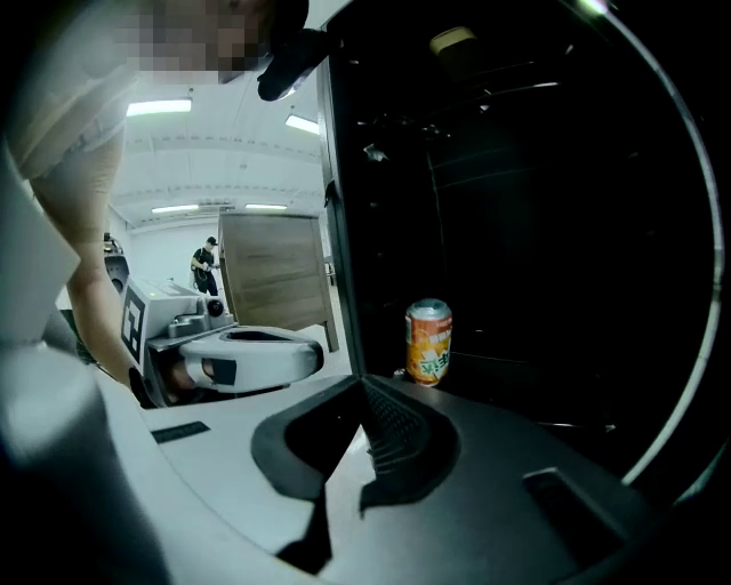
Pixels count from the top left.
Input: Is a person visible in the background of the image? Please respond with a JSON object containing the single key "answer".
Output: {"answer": "yes"}
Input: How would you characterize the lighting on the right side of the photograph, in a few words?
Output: Very dark and dimly lit
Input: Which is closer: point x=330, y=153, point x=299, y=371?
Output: point x=299, y=371
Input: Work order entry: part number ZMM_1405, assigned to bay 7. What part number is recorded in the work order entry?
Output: ZMM_1405
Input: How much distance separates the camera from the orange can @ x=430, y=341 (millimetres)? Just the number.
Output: 205
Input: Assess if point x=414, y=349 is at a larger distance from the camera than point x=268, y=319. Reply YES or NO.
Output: NO.
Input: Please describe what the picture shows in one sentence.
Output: A wide-angle view over a gripper shows a beverage can against a dark area, with a person's arm and a second gripper-like device at the left and a bright room behind them.
